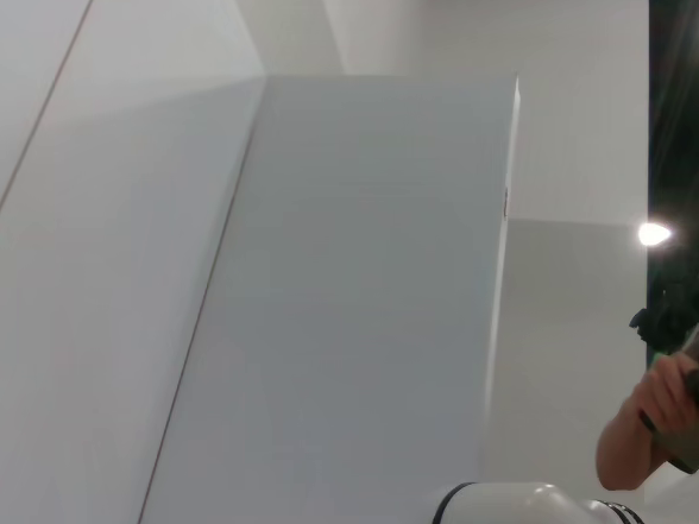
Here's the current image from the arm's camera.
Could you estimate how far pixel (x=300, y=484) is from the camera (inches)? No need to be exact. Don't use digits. thirty-two inches
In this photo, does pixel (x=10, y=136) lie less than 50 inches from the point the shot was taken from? yes
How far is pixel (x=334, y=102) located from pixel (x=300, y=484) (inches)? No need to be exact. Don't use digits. twenty-two inches
